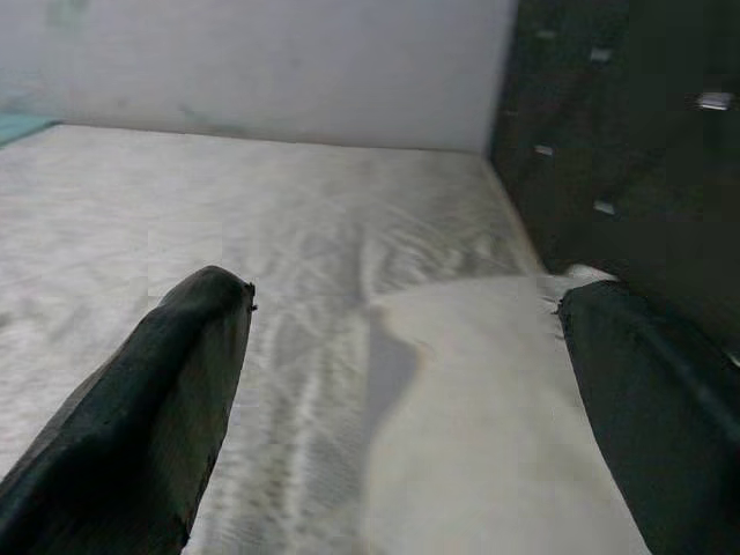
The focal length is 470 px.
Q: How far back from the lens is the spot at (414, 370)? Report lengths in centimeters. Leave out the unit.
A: 44.1
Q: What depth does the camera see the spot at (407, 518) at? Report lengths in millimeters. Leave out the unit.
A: 329
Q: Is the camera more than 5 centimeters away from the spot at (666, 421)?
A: yep
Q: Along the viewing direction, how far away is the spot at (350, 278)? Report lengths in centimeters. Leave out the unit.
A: 79.2
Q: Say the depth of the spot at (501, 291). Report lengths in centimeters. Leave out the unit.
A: 53.2
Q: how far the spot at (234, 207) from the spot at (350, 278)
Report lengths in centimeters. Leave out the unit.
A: 33.6
